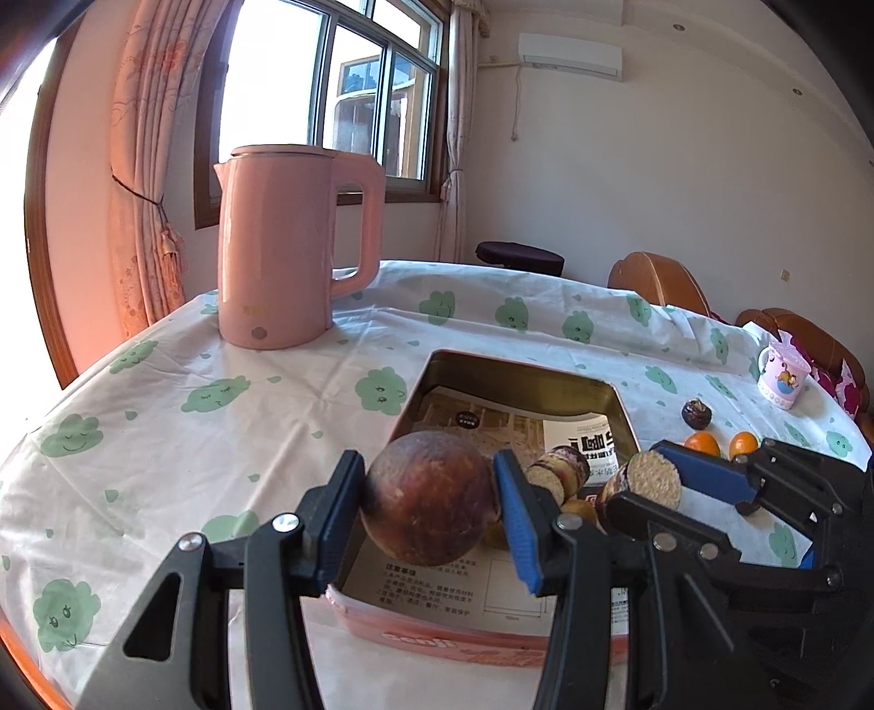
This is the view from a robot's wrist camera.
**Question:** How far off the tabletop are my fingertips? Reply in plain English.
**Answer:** I'd estimate 6.4 centimeters.

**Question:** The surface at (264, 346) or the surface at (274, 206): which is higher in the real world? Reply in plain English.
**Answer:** The surface at (274, 206) is higher.

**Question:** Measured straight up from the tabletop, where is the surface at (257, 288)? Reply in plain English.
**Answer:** It's 6.3 centimeters up.

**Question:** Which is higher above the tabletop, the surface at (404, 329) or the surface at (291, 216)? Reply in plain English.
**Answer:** The surface at (291, 216) is higher.

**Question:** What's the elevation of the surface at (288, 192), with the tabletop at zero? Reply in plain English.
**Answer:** It's 15.8 centimeters up.

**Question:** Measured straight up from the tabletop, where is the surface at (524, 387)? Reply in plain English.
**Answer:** It's 2.3 centimeters up.

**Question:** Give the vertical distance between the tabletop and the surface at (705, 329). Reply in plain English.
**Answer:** Its height is 4.7 centimeters.

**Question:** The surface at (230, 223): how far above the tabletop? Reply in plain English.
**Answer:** It's 13.2 centimeters up.

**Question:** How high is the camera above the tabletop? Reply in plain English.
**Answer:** The camera is at 16.2 centimeters.

